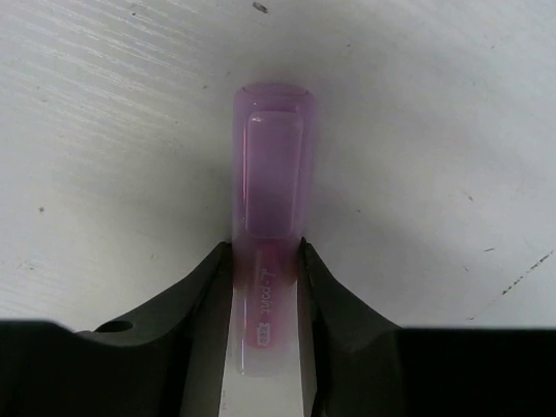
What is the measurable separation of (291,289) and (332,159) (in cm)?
4.9

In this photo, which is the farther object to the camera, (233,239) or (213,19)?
(233,239)

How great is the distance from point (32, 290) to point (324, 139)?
125 mm

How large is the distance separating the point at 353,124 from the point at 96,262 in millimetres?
105

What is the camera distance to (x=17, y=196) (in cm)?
13.5

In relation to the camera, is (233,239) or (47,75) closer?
(47,75)

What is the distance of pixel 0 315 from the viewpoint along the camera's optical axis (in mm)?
162

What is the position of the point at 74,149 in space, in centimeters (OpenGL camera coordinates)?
(-6.4, 1.9, -12.8)

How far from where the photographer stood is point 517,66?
0.120 meters

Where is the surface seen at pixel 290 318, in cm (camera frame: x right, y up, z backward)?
(0.5, -4.2, -15.4)

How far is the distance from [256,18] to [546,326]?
0.582ft

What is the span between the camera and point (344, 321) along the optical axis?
3.11 inches

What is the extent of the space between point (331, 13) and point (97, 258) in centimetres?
11.5

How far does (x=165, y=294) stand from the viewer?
0.314 ft

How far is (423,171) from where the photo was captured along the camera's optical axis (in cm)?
13.6

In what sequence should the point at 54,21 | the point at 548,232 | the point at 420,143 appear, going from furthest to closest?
the point at 548,232
the point at 420,143
the point at 54,21

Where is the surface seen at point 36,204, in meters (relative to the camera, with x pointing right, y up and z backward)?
(-0.082, 0.001, -0.137)

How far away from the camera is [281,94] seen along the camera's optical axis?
0.380 ft

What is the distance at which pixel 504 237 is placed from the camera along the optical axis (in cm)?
15.2

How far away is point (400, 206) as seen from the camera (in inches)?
5.64

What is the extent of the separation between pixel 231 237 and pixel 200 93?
52 millimetres

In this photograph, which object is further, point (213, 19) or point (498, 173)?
point (498, 173)

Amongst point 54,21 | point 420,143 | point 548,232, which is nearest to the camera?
point 54,21
